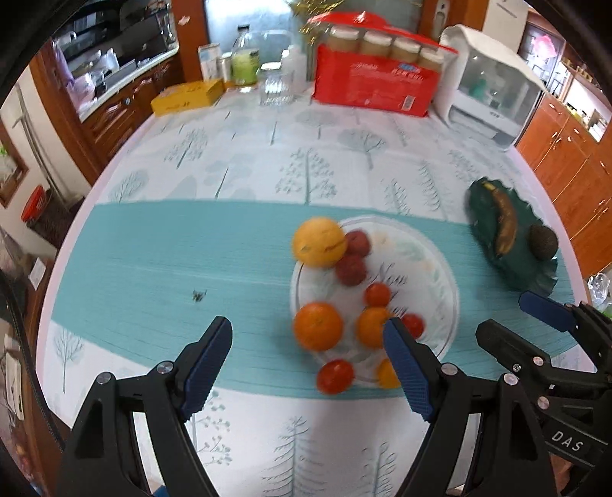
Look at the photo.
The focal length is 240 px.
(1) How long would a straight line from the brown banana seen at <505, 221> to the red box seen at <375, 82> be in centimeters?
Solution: about 37.5 cm
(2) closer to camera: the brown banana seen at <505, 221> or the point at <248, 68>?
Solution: the brown banana seen at <505, 221>
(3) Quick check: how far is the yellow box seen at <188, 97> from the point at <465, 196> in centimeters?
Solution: about 64.0 cm
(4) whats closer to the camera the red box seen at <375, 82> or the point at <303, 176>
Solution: the point at <303, 176>
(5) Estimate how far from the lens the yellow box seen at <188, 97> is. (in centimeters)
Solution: about 42.3 cm
